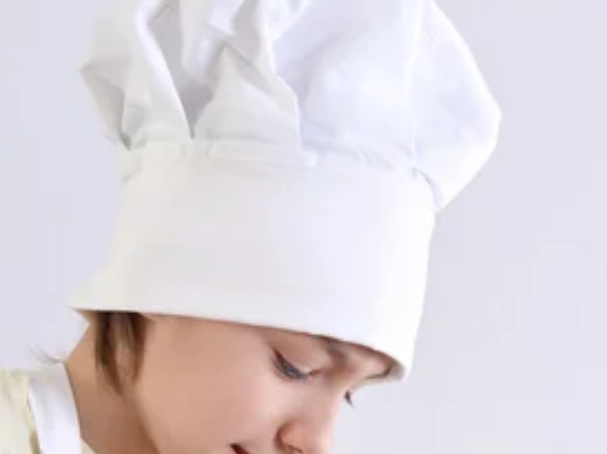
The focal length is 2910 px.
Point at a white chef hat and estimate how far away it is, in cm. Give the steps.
Position in the image: (284, 149)
Endpoints: (76, 300), (484, 83)
Span in pixels = √((484 - 76)² + (300 - 83)²) = 462 px
Physical span ≈ 30.3 cm
Depth = focal length · physical span / span in pixels = 2910 · 30.3 / 462 = 190.9 cm
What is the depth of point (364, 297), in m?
1.898
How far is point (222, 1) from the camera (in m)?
1.890
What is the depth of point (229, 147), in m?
1.895
